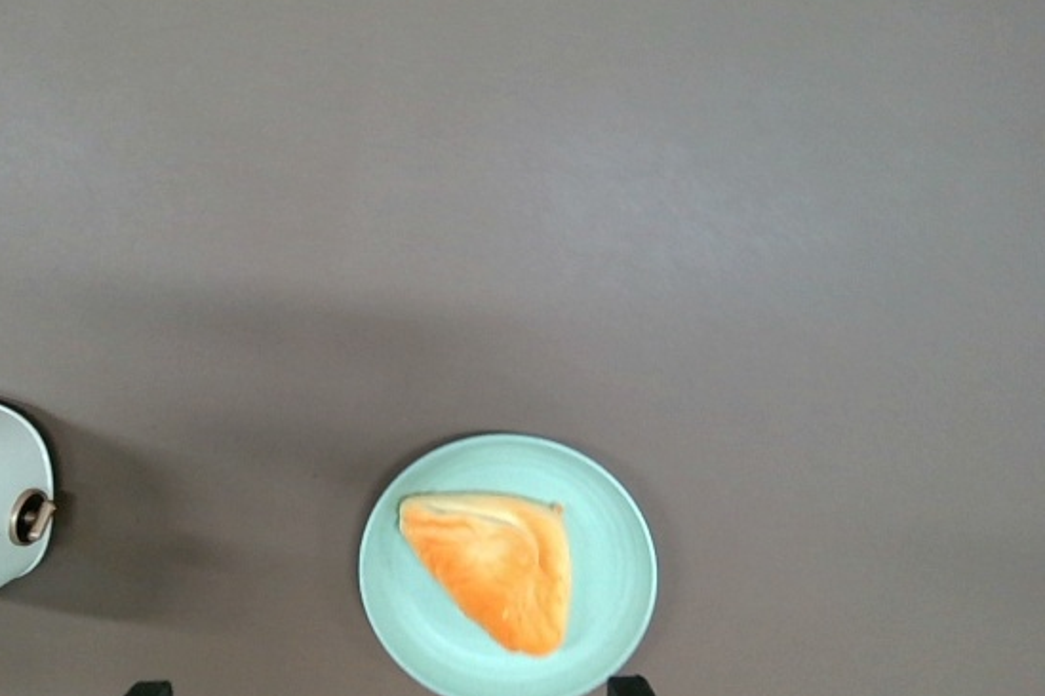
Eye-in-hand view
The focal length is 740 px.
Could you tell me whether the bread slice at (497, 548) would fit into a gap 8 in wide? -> Yes
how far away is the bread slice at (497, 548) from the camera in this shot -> It's roughly 0.470 m from the lens.
